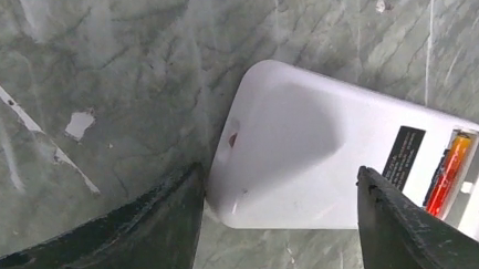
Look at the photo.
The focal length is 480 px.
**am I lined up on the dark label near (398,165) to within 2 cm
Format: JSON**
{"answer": false}

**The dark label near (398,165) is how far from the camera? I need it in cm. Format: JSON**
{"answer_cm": 18.7}

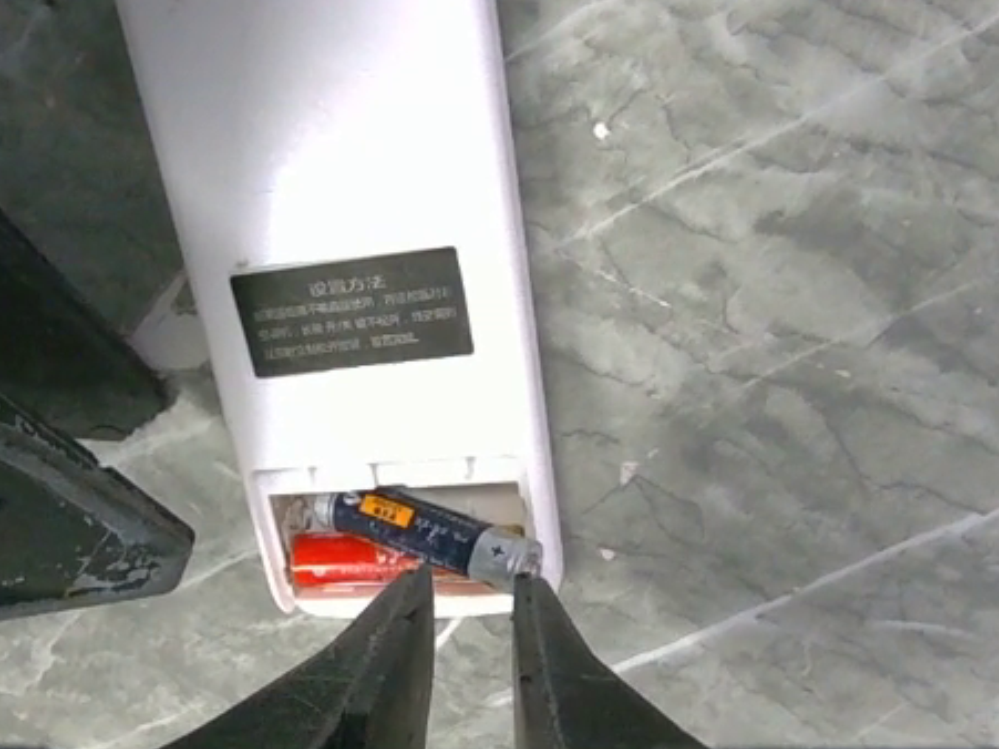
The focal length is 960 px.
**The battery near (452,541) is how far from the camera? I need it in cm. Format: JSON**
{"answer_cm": 16.1}

